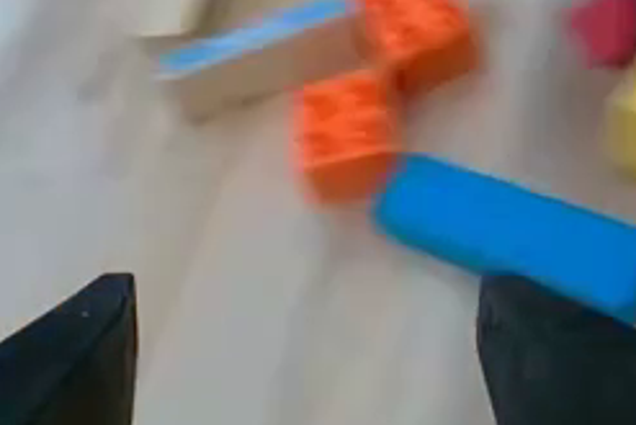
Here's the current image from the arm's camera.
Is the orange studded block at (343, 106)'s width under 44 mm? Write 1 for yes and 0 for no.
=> 1
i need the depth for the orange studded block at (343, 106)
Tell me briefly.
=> About 271 mm from the camera.
